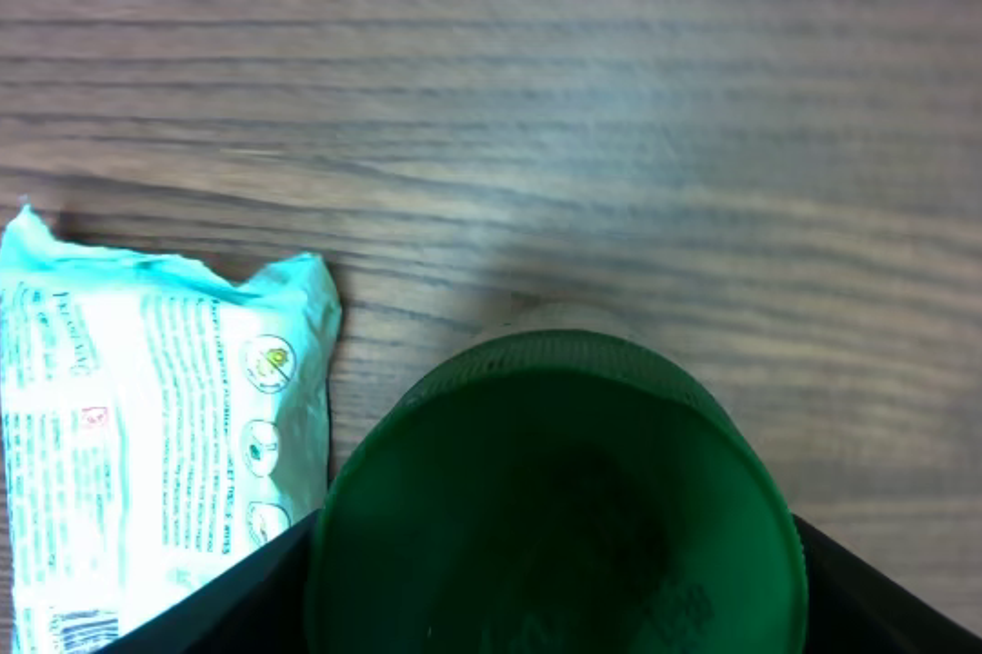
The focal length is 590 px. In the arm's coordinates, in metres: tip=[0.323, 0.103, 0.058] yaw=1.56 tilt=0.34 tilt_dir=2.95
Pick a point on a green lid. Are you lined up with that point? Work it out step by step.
Green lid: at (553, 491)
Going straight down, the gripper lands at: (562, 541)
Gap right in the picture ≈ -0.002 m
Gap up in the picture ≈ 0.016 m
Picture right, in the arm's axes = (cos(yaw), sin(yaw)) = (cos(1.56), sin(1.56)) = (0.011, 1.000)
Picture up, in the arm's axes = (-sin(yaw), cos(yaw)) = (-1.000, 0.011)
Move = gap right × picture right + gap up × picture up = -0.002 × (0.011, 1.000) + 0.016 × (-1.000, 0.011) = (-0.016, -0.002) m
Goal = tip + move = (0.323, 0.103) + (-0.016, -0.002) = (0.307, 0.101) m
Distance to move = √((-0.016)² + (-0.002)²) = 0.016 m
Lined up (within 0.02 m)? 0.016 < 0.02, so yes
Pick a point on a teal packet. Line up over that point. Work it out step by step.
Teal packet: at (151, 453)
Going straight down, the gripper lands at: (562, 541)
Gap right in the picture ≈ -0.092 m
Gap up in the picture ≈ 0.000 m
Picture right, in the arm's axes = (cos(yaw), sin(yaw)) = (cos(1.56), sin(1.56)) = (0.011, 1.000)
Picture up, in the arm's axes = (-sin(yaw), cos(yaw)) = (-1.000, 0.011)
Move = gap right × picture right + gap up × picture up = -0.092 × (0.011, 1.000) + 0.000 × (-1.000, 0.011) = (-0.001, -0.092) m
Goal = tip + move = (0.323, 0.103) + (-0.001, -0.092) = (0.322, 0.011) m
Distance to move = √((-0.001)² + (-0.092)²) = 0.092 m
Already lined up (within 0.02 m)? 0.092 ≥ 0.02, so no
